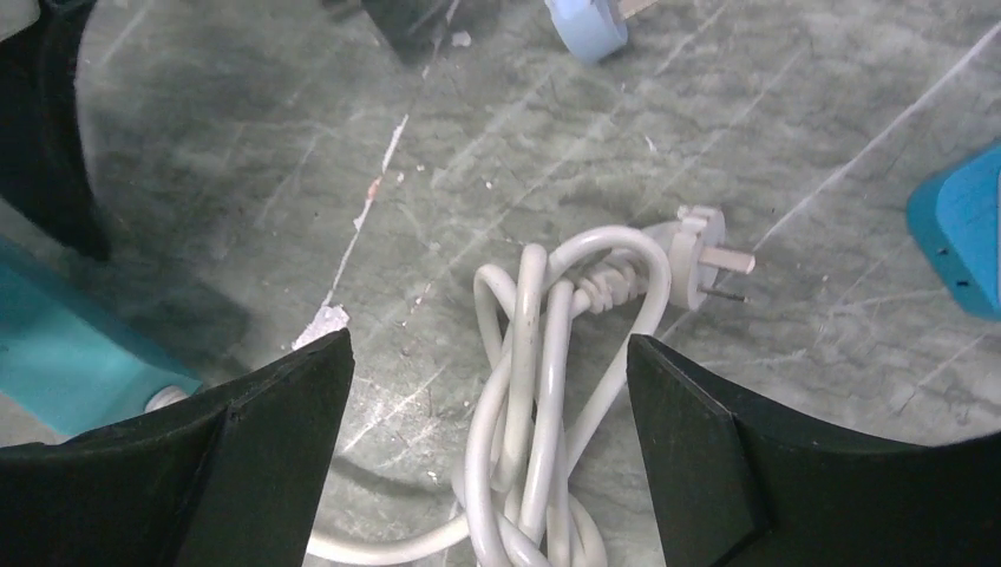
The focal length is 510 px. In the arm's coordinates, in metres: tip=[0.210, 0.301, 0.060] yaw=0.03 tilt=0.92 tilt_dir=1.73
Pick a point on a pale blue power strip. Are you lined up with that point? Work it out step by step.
Pale blue power strip: at (954, 201)
Where the gripper would land if lowered vertically: (496, 342)
Gap right in the picture ≈ 0.148 m
Gap up in the picture ≈ 0.047 m
Picture right, in the arm's axes = (cos(yaw), sin(yaw)) = (cos(0.03), sin(0.03)) = (1.000, 0.030)
Picture up, in the arm's axes = (-sin(yaw), cos(yaw)) = (-0.030, 1.000)
Move = gap right · picture right + gap up · picture up = 0.148 · (1.000, 0.030) + 0.047 · (-0.030, 1.000) = (0.147, 0.051) m
Target = tip + move = (0.210, 0.301) + (0.147, 0.051) = (0.357, 0.352) m
Length of the move = √(0.147² + 0.051²) = 0.156 m
Lined up (within 0.02 m)? 0.156 ≥ 0.02, so no
